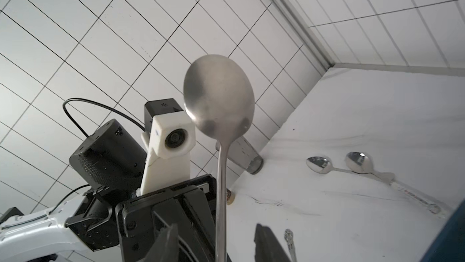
the spoon at 358,160 horizontal offset from tool tip (meters)	right by 0.277
fingers to the spoon at 358,160 forward along the tool axis (meters)	0.289
gripper advance to level with the handle at 441,210 (meters)	0.161
the handle at 441,210 lateral displacement from the gripper axis (meters)	right by 0.315
